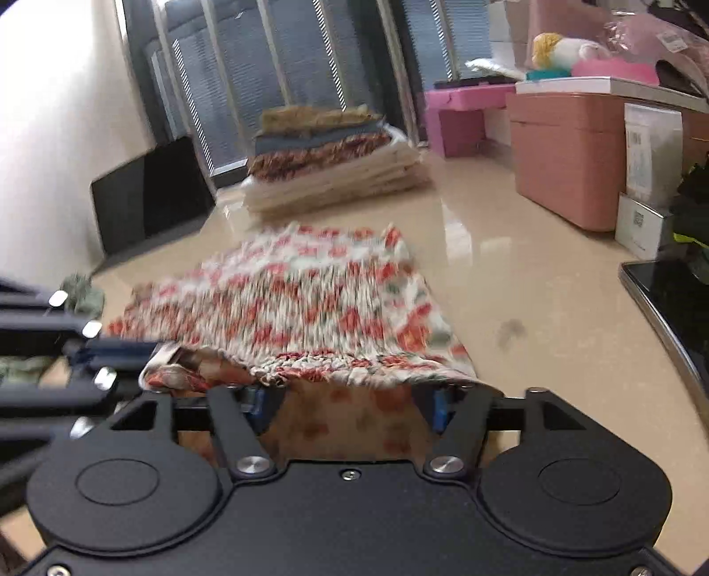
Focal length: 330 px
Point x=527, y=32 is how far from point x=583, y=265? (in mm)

About 488 mm, straight-line.

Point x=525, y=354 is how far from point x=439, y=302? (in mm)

About 74 mm, straight-line.

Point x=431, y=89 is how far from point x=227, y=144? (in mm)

About 530 mm, straight-line.

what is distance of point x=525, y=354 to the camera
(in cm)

Roughly 16.3 cm from the viewpoint.

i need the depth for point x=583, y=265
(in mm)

212 mm, roughly.

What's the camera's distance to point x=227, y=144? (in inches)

It's about 29.2 in away.

